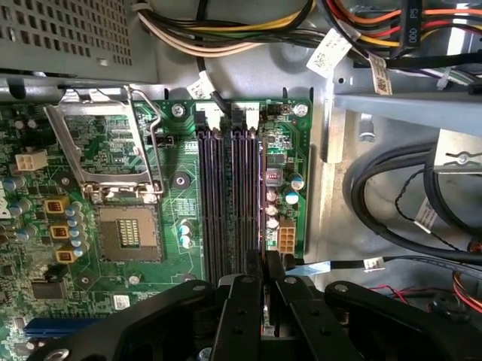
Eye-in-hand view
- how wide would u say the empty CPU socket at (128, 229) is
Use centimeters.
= 4.0
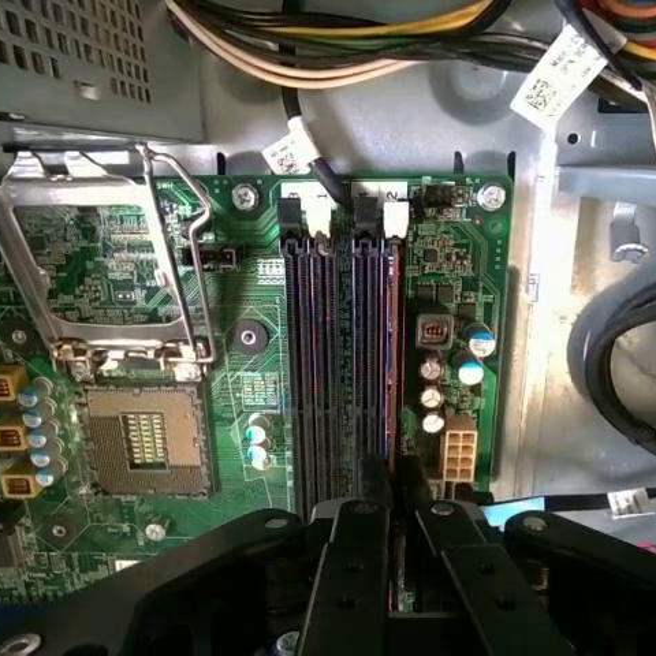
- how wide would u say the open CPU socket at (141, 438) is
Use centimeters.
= 3.9
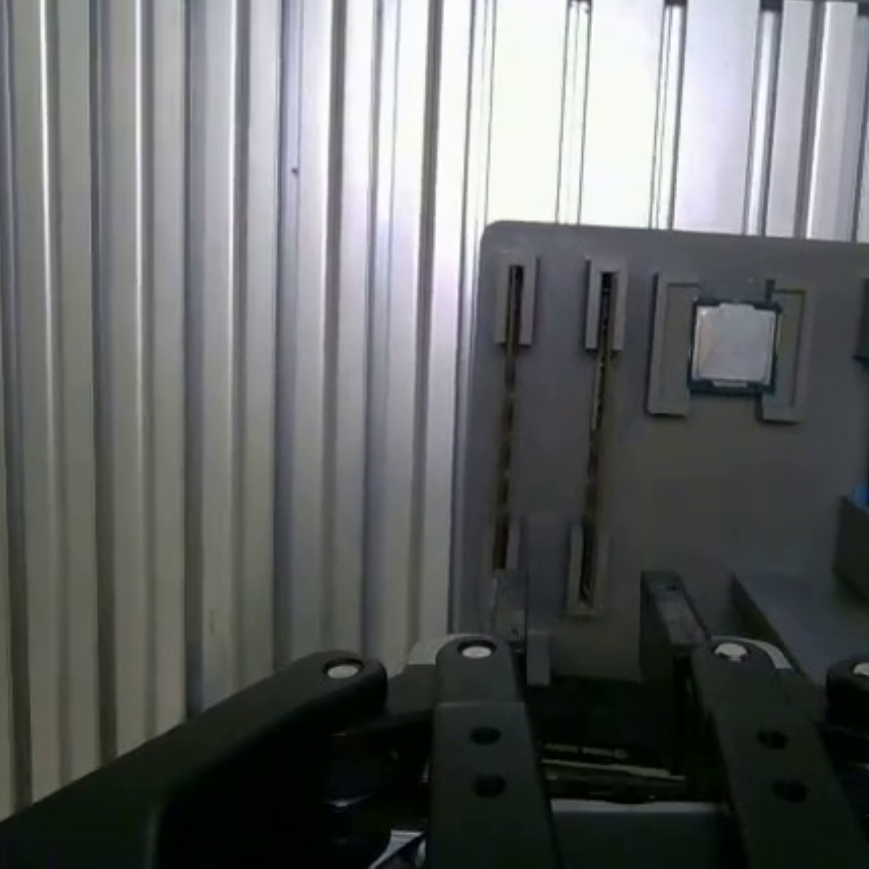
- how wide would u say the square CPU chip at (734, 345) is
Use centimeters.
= 3.2
